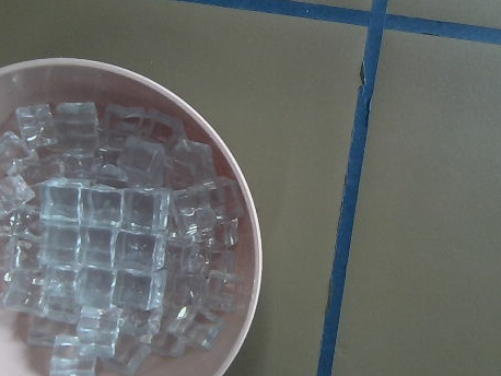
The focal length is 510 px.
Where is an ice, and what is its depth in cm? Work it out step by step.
Pixel: (36, 124)
Edge pixels: (32, 107), (40, 146)
Size in the image = √((40 - 32)² + (146 - 107)²) = 40 px
Actual size ≈ 2.4 cm
Depth = focal length · actual size / size in the image = 510 · 2.4 / 40 = 30.6 cm
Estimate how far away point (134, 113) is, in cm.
30.1
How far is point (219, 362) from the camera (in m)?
0.269
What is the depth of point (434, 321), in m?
0.355
